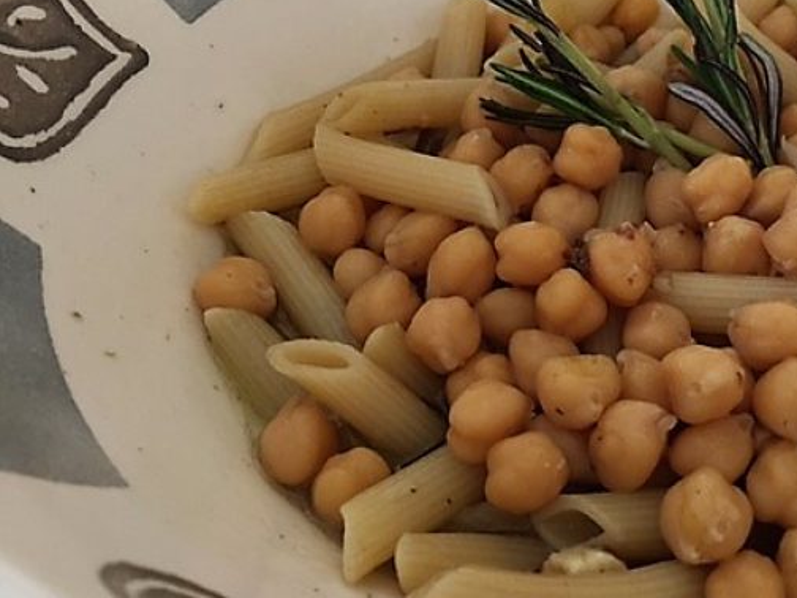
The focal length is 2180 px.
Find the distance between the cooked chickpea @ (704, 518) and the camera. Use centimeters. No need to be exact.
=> 31 centimeters
